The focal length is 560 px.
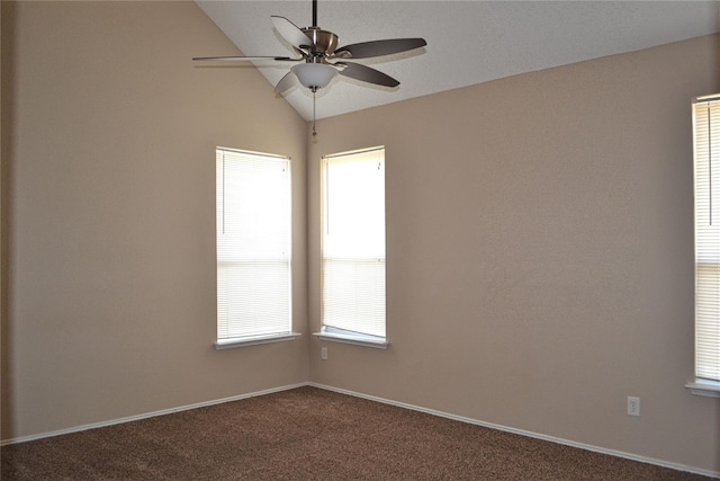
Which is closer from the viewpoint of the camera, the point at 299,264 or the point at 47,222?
the point at 47,222

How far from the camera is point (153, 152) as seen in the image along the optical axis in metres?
4.66

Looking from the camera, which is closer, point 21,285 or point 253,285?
point 21,285

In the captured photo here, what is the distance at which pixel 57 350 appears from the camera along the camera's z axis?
13.6ft

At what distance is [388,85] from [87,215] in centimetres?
259

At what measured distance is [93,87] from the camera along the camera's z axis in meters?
4.34

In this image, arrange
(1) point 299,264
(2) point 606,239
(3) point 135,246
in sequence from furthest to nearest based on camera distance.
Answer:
(1) point 299,264 > (3) point 135,246 > (2) point 606,239

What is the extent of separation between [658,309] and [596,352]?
49cm

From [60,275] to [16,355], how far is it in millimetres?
617

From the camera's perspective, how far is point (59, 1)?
4156 millimetres

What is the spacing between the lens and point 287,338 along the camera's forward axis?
215 inches

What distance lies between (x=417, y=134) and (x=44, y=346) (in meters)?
3.32

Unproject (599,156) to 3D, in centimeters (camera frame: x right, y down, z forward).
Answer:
(160, -57, 378)

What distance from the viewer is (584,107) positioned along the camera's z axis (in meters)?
3.84

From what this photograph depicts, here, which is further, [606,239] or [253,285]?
[253,285]

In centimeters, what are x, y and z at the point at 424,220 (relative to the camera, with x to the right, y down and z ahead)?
(55, -17, 476)

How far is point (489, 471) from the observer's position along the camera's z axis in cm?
347

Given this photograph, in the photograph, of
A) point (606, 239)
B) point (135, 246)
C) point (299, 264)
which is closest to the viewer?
point (606, 239)

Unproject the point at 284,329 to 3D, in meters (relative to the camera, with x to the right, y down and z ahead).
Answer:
(-0.74, 0.87, 5.52)

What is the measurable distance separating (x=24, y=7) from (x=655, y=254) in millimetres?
4620

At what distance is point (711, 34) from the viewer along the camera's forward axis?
10.9ft

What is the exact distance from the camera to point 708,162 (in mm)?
3373

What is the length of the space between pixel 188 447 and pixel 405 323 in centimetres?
199
